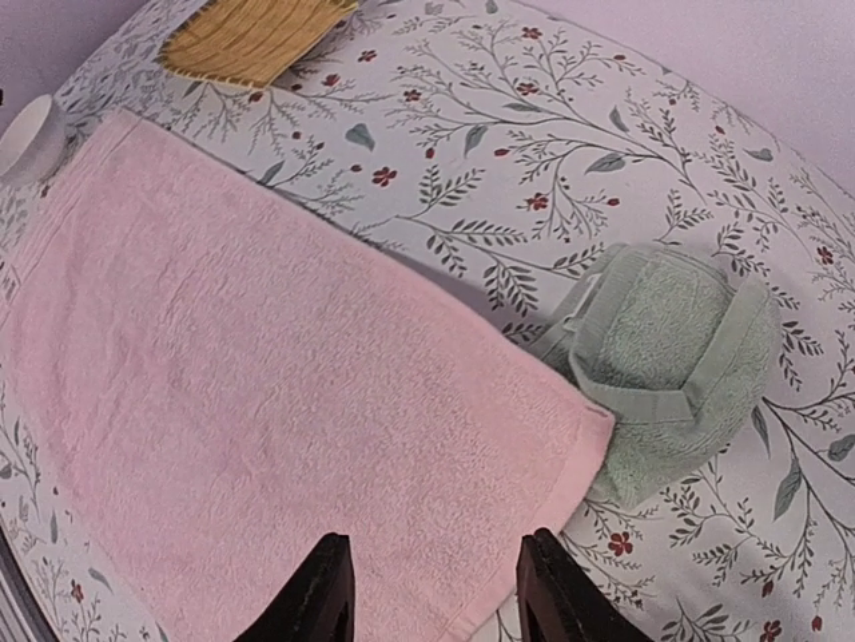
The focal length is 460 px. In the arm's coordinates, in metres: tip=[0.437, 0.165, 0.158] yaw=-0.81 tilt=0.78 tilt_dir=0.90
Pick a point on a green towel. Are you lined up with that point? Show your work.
Green towel: pixel (668, 361)
Where the gripper would land if lowered vertically: (472, 502)
Error right in the image ≈ 0.101 m
Error up in the image ≈ 0.061 m
Image right, in the arm's axes = (cos(yaw), sin(yaw)) = (cos(-0.81), sin(-0.81)) = (0.689, -0.724)
Image up, in the arm's axes = (-sin(yaw), cos(yaw)) = (0.724, 0.689)
Move = error right * image right + error up * image up = 0.101 * (0.689, -0.724) + 0.061 * (0.724, 0.689) = (0.114, -0.031) m
Goal = tip + move = (0.437, 0.165) + (0.114, -0.031) = (0.551, 0.134) m
Length of the move = sqrt(0.114^2 + (-0.031)^2) = 0.118 m
Lined up (within 0.02 m)? 0.118 >= 0.02, so no
